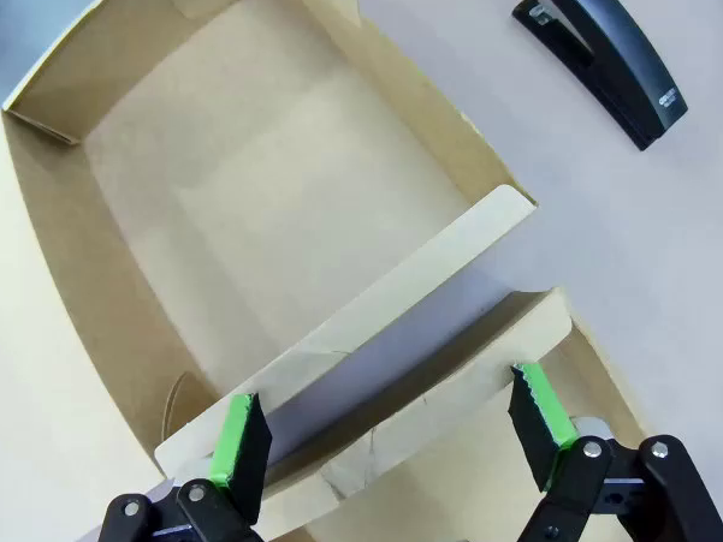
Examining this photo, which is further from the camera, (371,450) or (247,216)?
(247,216)

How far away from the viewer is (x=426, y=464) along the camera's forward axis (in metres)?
0.228

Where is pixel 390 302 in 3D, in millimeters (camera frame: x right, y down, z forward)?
(10, 11, 148)

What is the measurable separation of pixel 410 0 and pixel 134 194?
224 millimetres

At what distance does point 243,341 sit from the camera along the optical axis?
0.246m

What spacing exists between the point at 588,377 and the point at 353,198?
0.544 ft

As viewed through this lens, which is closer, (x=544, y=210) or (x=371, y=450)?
(x=371, y=450)

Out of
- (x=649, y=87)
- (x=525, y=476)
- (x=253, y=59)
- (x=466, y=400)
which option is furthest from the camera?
(x=253, y=59)

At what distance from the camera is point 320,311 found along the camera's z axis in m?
0.242

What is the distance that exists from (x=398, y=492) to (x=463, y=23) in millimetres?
291

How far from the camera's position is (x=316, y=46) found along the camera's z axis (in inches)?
9.97

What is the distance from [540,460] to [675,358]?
0.178 metres

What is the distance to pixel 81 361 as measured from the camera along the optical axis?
16.6 centimetres

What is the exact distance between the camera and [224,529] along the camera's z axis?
0.077 meters

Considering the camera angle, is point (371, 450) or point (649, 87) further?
point (649, 87)

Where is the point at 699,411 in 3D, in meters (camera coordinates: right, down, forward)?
(0.217, 0.090, 0.209)

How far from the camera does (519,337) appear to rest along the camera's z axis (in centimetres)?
14.7

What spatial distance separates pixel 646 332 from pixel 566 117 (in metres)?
0.138

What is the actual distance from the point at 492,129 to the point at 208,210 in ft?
0.578

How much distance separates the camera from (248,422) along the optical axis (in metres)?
0.126

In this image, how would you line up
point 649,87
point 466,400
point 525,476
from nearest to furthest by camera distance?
point 466,400 → point 649,87 → point 525,476

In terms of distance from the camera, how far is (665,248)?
0.725 ft

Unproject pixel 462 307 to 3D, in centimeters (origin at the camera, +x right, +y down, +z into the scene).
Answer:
(5.5, 2.0, 23.3)
